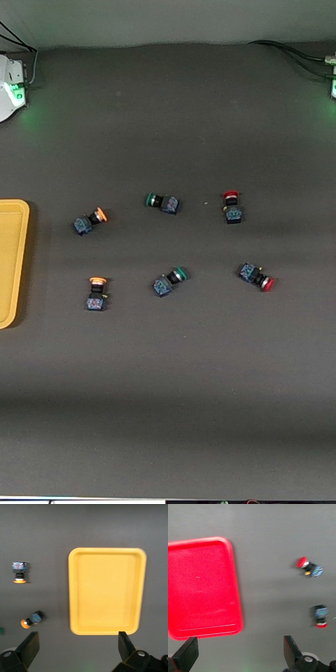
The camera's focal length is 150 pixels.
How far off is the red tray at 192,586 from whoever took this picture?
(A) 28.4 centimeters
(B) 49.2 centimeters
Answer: B
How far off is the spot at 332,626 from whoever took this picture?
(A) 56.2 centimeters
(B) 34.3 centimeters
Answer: A
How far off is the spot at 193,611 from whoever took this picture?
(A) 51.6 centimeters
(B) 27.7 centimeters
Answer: A
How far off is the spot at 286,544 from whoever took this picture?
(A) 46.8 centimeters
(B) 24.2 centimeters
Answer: A
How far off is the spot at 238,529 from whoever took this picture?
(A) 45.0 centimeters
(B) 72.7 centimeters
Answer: A
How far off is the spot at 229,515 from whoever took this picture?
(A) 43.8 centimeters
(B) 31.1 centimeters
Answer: A
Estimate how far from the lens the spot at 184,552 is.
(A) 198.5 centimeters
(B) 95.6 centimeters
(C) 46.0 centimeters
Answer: C
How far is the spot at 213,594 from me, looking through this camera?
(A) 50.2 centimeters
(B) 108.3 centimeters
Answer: A
